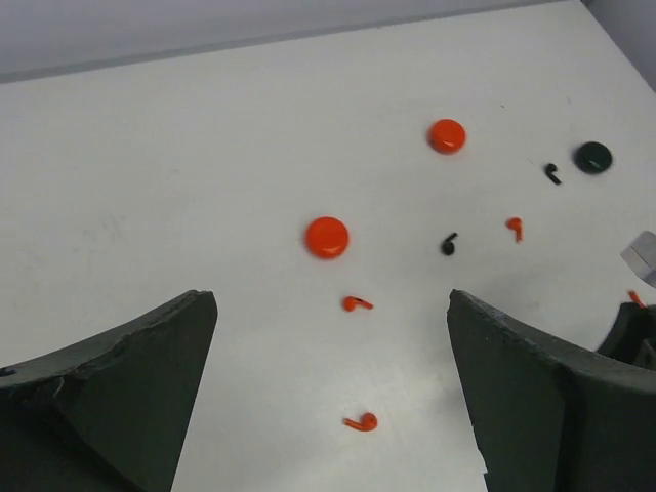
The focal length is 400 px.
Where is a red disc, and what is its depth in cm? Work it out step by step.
Location: (326, 235)
Edges: (305, 238), (349, 238)
Apparent size = 349 - 305 = 44 px
Actual size ≈ 4.8 cm
Distance = focal length · actual size / apparent size = 400 · 4.8 / 44 = 43.6 cm
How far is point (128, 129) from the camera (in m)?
0.484
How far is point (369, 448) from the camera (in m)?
0.385
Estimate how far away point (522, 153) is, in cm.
55.6
